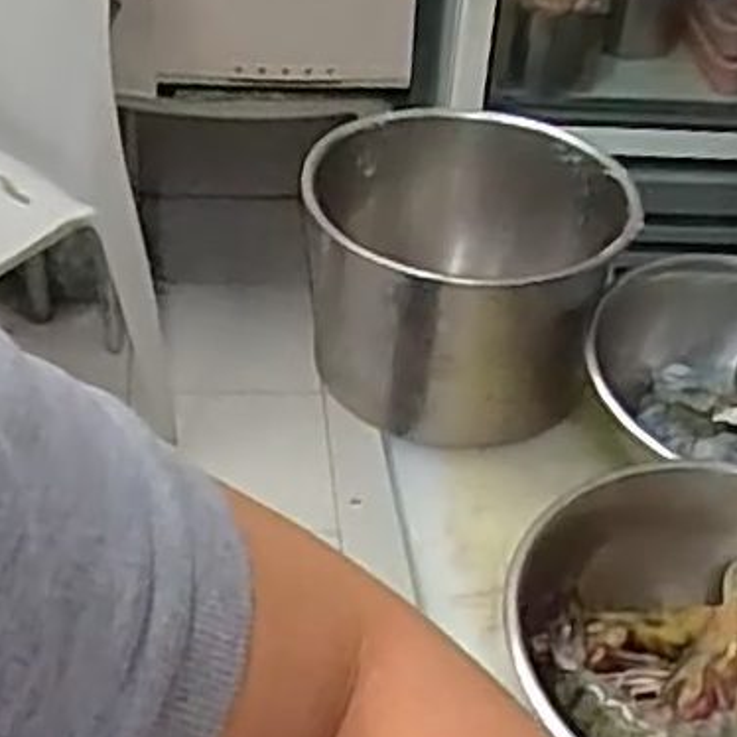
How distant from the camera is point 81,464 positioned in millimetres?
214

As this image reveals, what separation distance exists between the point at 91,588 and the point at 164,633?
2.0 cm

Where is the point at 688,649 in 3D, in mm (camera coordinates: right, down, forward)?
(113, 100, 440)

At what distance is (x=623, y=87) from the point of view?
1.922m

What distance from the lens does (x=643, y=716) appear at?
1.352 ft

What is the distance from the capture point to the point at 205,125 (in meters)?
1.863

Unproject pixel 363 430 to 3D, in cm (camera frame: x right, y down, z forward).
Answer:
(-0.2, 2.9, 58.3)

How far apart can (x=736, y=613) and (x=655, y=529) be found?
62 mm

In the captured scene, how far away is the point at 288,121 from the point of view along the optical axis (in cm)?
180.3

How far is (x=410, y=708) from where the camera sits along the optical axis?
257 mm

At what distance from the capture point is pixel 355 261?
1.729 feet

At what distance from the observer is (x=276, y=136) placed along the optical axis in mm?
1869

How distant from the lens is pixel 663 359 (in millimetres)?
604

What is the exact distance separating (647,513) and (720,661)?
3.08 inches

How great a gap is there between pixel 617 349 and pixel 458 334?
0.333 ft

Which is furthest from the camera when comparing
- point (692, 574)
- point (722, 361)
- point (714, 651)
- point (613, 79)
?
point (613, 79)

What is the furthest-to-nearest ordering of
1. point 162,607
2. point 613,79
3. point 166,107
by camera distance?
point 613,79
point 166,107
point 162,607

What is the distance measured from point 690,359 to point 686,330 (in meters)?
0.016

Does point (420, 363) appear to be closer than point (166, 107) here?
Yes

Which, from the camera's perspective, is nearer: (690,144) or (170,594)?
(170,594)

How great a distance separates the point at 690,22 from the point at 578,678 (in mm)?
1846

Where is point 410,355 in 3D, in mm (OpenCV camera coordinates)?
(19, -5, 548)
